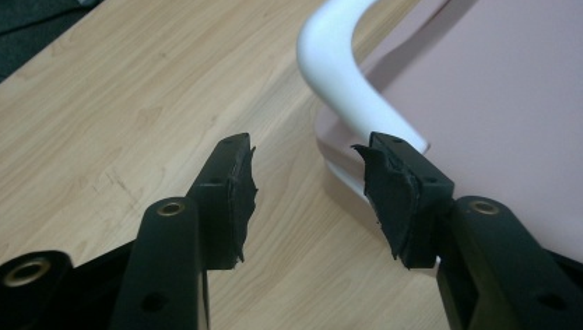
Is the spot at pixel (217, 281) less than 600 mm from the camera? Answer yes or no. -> Yes.
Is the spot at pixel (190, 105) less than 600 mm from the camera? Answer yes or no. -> Yes.
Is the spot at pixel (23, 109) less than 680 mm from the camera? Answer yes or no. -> Yes.
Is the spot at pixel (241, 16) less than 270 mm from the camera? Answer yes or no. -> No.
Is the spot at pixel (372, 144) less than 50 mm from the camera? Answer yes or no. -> No.
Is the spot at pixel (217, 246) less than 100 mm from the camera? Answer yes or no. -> Yes.
